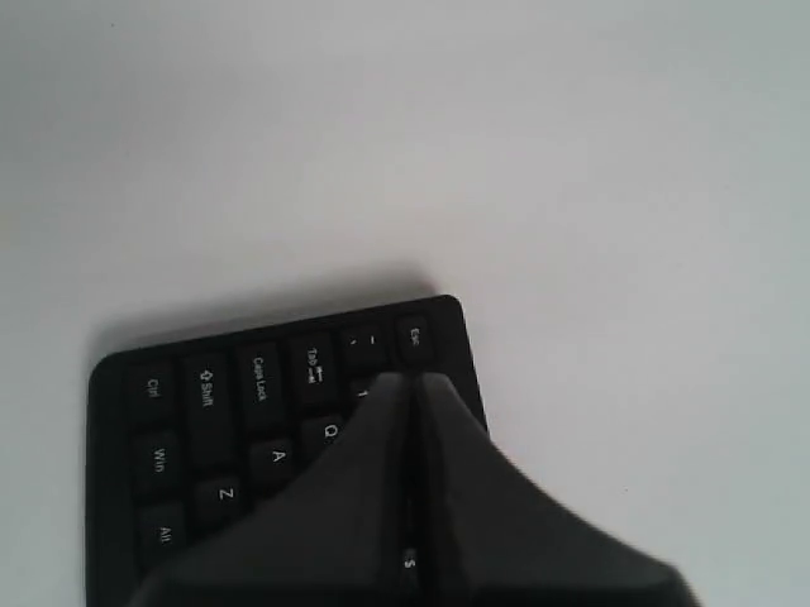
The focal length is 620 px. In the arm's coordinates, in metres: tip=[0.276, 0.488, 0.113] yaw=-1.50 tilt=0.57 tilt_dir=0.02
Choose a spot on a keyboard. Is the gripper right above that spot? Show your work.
Keyboard: at (206, 424)
Spot straight below the gripper: (389, 431)
Error right in the picture ≈ -0.065 m
Error up in the picture ≈ 0.003 m
Picture right, in the arm's axes = (cos(yaw), sin(yaw)) = (cos(-1.50), sin(-1.50)) = (0.071, -0.997)
Picture up, in the arm's axes = (-sin(yaw), cos(yaw)) = (0.997, 0.071)
Move = error right · picture right + error up · picture up = -0.065 · (0.071, -0.997) + 0.003 · (0.997, 0.071) = (-0.002, 0.065) m
Target = tip + move = (0.276, 0.488) + (-0.002, 0.065) = (0.274, 0.553) m
Length of the move = √((-0.002)² + 0.065²) = 0.065 m
Lined up (within 0.02 m)? 0.065 ≥ 0.02, so no
